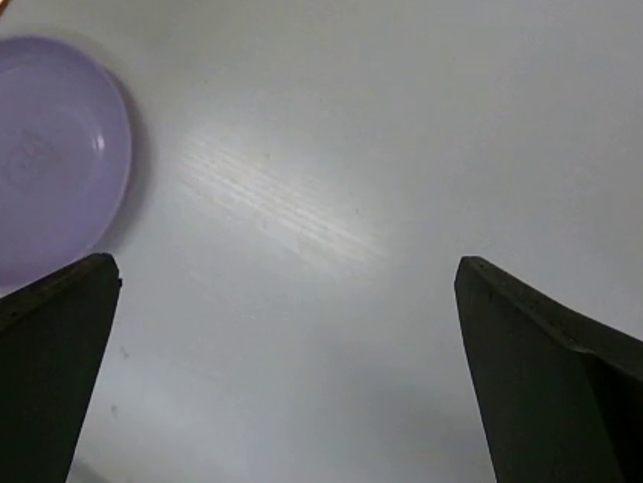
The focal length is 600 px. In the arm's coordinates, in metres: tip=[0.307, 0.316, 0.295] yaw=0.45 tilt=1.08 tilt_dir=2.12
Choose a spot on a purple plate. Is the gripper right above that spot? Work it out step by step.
Purple plate: pixel (14, 157)
Spot straight below the gripper: (373, 296)
Error right in the picture ≈ -0.286 m
Error up in the picture ≈ 0.111 m
Picture right, in the arm's axes = (cos(yaw), sin(yaw)) = (cos(0.45), sin(0.45)) = (0.900, 0.435)
Picture up, in the arm's axes = (-sin(yaw), cos(yaw)) = (-0.435, 0.900)
Move = error right × picture right + error up × picture up = -0.286 × (0.900, 0.435) + 0.111 × (-0.435, 0.900) = (-0.306, -0.025) m
Goal = tip + move = (0.307, 0.316) + (-0.306, -0.025) = (0.001, 0.291) m
Distance to move = √((-0.306)² + (-0.025)²) = 0.307 m
Lined up (within 0.02 m)? 0.307 ≥ 0.02, so no
